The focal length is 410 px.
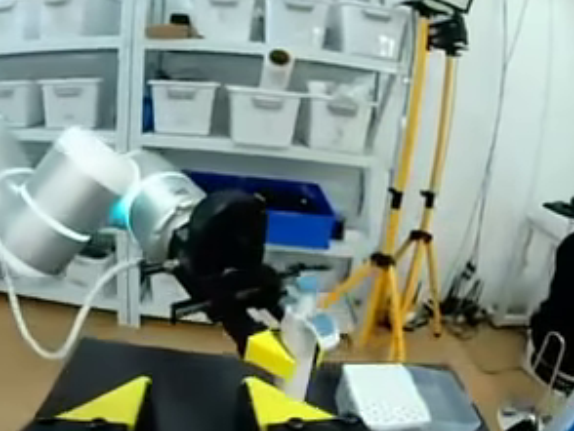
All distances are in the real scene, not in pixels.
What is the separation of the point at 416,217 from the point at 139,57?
1732 millimetres

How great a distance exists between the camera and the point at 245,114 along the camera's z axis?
1585mm

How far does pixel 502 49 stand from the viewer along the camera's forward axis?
2161 millimetres

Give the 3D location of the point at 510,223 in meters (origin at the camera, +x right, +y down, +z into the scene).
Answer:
(1.524, 0.035, 2.490)

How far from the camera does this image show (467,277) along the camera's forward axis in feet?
8.105

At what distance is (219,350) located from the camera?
1.856 metres

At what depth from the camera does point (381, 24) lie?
1.574 metres

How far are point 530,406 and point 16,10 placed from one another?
3122 mm

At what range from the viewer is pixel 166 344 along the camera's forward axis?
6.009 feet

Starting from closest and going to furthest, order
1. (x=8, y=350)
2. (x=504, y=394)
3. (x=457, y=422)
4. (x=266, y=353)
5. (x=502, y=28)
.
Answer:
1. (x=266, y=353)
2. (x=457, y=422)
3. (x=8, y=350)
4. (x=504, y=394)
5. (x=502, y=28)

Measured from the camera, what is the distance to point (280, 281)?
377 millimetres

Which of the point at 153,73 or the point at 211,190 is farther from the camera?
the point at 211,190

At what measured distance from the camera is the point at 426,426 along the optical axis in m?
0.490

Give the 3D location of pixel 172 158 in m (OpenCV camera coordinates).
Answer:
(-0.628, -0.320, 2.220)

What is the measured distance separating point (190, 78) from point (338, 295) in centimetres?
127.8

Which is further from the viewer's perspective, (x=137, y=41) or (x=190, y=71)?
(x=190, y=71)

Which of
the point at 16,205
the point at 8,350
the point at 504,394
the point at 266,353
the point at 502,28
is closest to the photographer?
the point at 266,353

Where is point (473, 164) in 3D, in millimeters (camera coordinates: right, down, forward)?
(1158, -312, 2342)

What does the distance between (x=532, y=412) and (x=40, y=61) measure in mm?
3166

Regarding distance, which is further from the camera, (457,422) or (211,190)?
(211,190)

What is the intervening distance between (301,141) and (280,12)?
0.574m

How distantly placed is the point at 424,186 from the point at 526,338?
1253mm

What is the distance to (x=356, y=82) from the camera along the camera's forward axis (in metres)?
1.516
